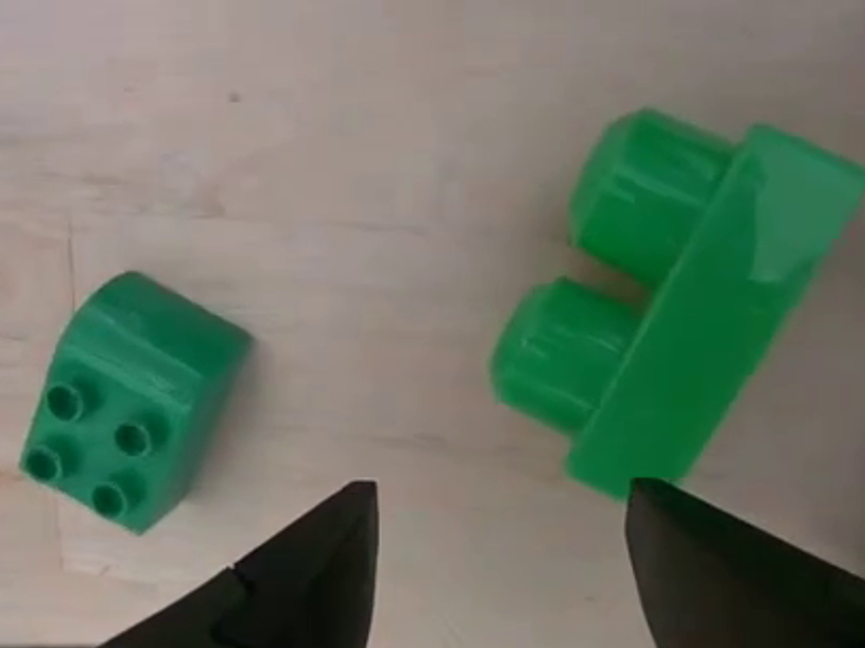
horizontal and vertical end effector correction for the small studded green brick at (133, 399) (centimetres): left 8, up 0
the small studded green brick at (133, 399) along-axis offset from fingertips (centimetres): 4
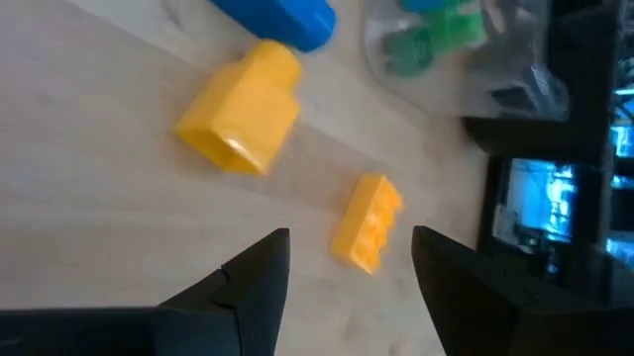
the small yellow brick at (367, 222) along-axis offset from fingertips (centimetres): 10
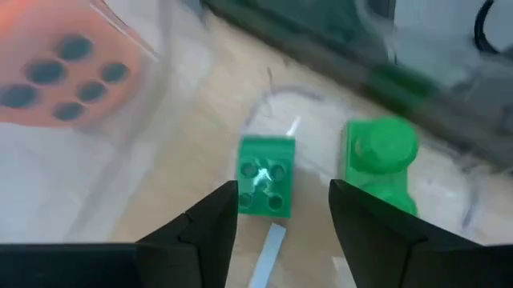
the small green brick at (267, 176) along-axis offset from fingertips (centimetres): 3
